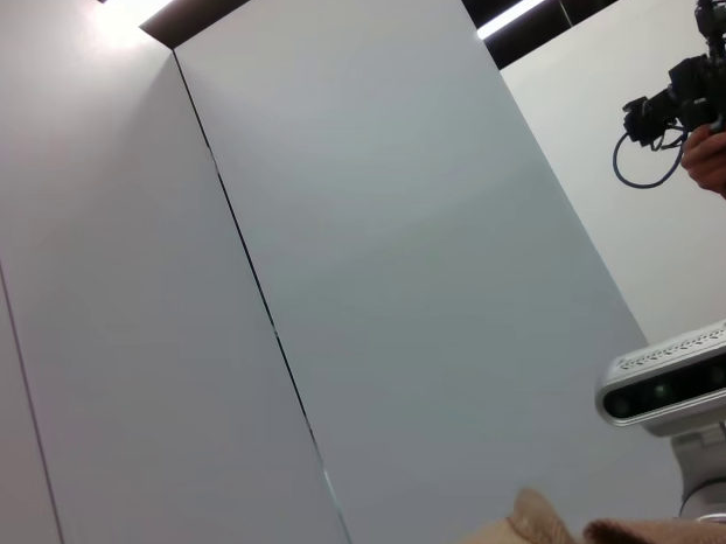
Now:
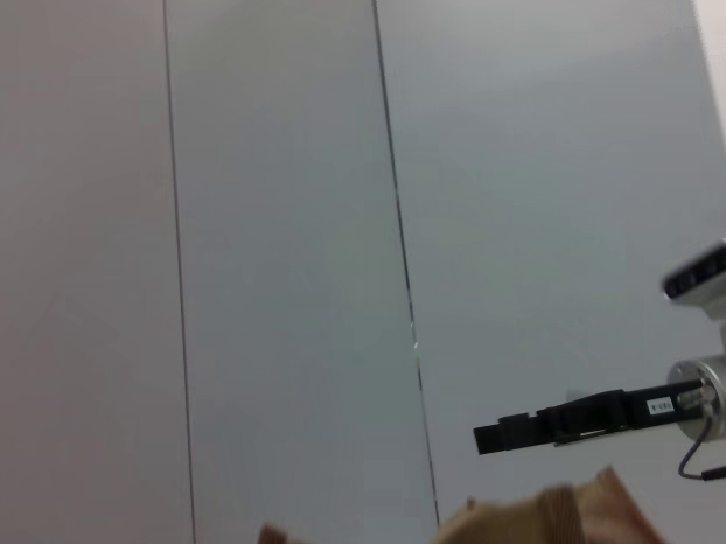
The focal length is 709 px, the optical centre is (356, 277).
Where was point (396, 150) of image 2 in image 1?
[279, 332]
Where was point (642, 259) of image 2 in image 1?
[560, 401]
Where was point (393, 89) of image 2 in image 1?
[263, 271]
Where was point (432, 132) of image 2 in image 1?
[314, 308]
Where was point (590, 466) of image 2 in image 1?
out of view
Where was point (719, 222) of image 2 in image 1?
[622, 350]
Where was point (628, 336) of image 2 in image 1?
[570, 485]
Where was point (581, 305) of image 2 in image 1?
[514, 461]
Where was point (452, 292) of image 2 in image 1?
[375, 475]
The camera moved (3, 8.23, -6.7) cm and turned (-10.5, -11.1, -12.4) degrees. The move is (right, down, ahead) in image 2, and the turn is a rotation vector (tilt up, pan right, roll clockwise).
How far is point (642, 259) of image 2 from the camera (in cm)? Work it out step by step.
Same point in image 1: (560, 401)
Lens distortion: small
With the camera's turn undone = (560, 401) rotated by (10.5, 11.1, 12.4) degrees = (692, 333)
Disparity in y = 333 − 259 = 74 px
Pixels from centre = 333 − 277 = 56 px
Depth = (focal length × move down − pixels from centre × move ahead) ÷ disparity = (709 × 8.23 − 56 × (-6.7)) ÷ 74 = (5835.07 − (-375.2)) ÷ 74 = 6210.27 ÷ 74 = 83.9 cm
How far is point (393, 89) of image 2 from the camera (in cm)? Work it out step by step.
Same point in image 1: (263, 271)
Lens distortion: small
With the camera's turn undone = (263, 271) rotated by (10.5, 11.1, 12.4) degrees = (418, 135)
Disparity in y = 135 − 89 = 46 px
Pixels from centre = 135 − 277 = -142 px
Depth = (focal length × move down − pixels from centre × move ahead) ÷ disparity = (709 × 8.23 − (-142) × (-6.7)) ÷ 46 = (5835.07 − 951.4) ÷ 46 = 4883.67 ÷ 46 = 106.2 cm
